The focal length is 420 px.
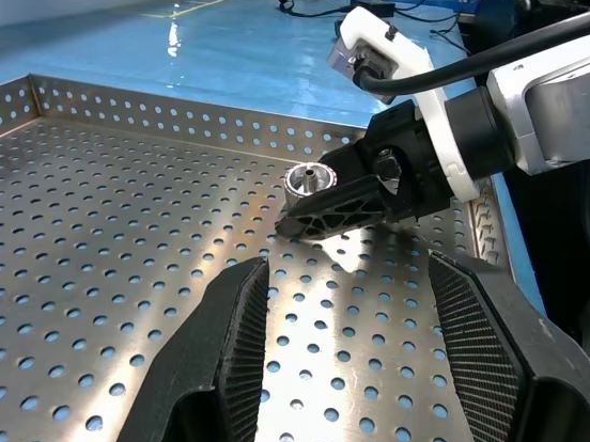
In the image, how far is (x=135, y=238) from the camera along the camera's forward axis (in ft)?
0.837

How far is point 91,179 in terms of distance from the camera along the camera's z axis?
304mm

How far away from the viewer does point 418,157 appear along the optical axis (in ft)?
0.699

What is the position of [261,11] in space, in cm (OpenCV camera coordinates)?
(-7.4, -45.9, 90.0)

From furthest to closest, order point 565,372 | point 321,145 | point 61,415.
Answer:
1. point 321,145
2. point 61,415
3. point 565,372

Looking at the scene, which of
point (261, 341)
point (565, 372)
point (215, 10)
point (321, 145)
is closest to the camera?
point (565, 372)

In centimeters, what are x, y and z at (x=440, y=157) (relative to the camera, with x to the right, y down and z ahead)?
(7.2, -3.1, 20.5)

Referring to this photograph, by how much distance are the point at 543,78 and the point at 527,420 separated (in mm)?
161

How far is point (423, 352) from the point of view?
7.80 inches

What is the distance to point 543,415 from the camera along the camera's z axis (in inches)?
2.43

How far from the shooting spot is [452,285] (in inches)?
3.53

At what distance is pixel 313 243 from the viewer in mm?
257

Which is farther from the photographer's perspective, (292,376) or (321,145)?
(321,145)

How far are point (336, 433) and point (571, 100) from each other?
169 mm

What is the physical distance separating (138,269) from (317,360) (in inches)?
4.42

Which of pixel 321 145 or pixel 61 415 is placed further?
pixel 321 145

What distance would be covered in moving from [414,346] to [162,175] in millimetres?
215

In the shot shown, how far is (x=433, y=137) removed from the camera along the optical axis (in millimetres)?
204

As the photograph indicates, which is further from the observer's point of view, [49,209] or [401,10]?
[401,10]

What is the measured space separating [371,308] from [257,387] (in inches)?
5.62

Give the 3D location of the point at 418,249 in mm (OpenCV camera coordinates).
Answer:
(76, 18, 257)

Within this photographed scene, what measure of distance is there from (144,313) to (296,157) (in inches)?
6.91

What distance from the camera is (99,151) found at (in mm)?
339
